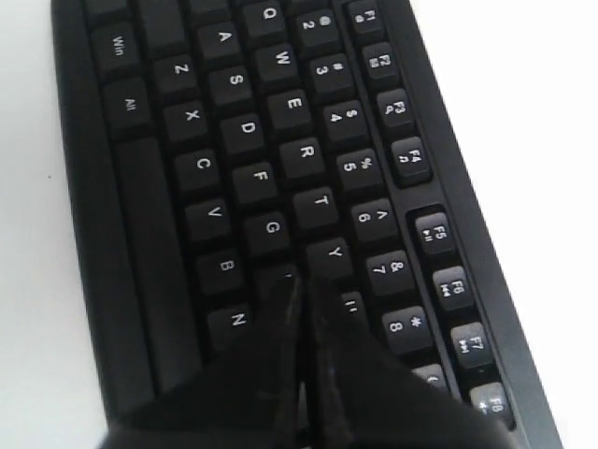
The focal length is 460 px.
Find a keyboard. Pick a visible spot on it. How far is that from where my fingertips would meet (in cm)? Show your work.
Where the fingertips would meet: pixel (304, 335), depth ≈ 12.0 cm
Keyboard: pixel (234, 140), depth ≈ 16.7 cm
Forward = object depth - fingertip depth = 16.7 - 12.0 = 4.7 cm
Right of the fingertips ≈ -2.5 cm
Down from the fingertips ≈ -5.7 cm
Distance = sqrt(forward^2 + right^2 + down^2) = sqrt(4.7^2 + (-2.5)^2 + (-5.7)^2) = 7.8 cm
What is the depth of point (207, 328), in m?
0.155
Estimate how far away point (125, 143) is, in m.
0.168
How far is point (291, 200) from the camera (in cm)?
16.4
